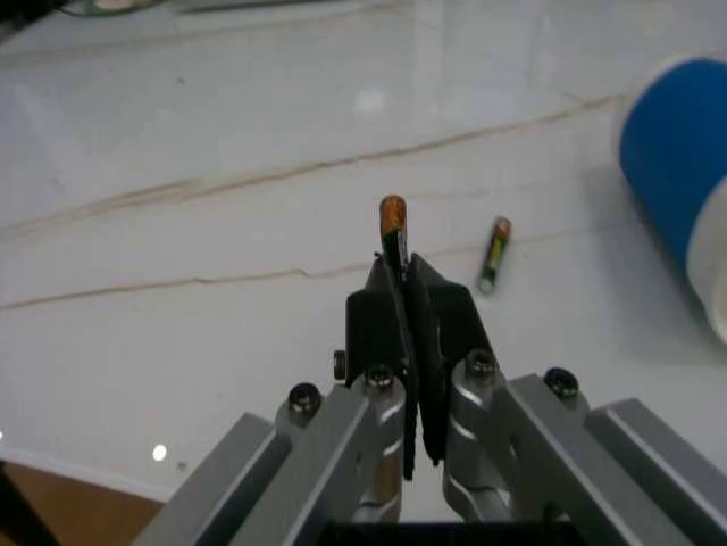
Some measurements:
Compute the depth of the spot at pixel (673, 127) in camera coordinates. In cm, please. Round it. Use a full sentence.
The distance between the lens and the spot at pixel (673, 127) is 18 cm.

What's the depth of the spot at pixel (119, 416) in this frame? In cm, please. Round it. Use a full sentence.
The spot at pixel (119, 416) sits 19 cm from the camera.

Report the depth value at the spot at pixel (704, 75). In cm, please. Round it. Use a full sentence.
From where the picture was taken, the spot at pixel (704, 75) is about 19 cm away.

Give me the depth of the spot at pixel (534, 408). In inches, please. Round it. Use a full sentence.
The estimated depth of the spot at pixel (534, 408) from the camera is 3 in.

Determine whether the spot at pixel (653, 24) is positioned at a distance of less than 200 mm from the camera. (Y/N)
N

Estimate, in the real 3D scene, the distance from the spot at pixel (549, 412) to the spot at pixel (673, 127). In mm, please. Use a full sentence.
In the real scene, the spot at pixel (549, 412) and the spot at pixel (673, 127) are separated by 181 mm, point to point.

